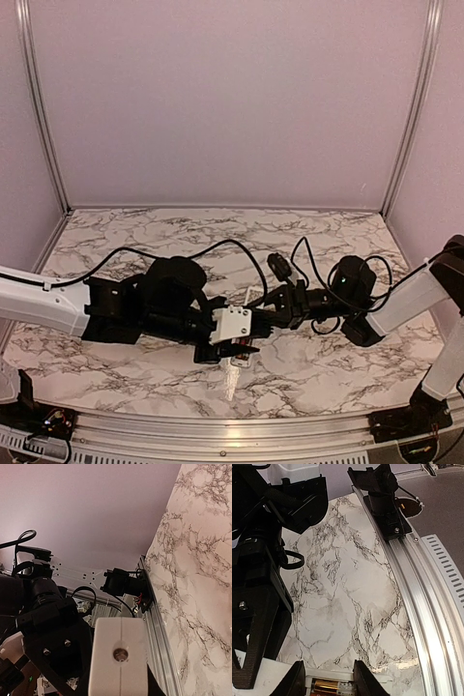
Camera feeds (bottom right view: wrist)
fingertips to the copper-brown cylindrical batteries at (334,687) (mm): 16
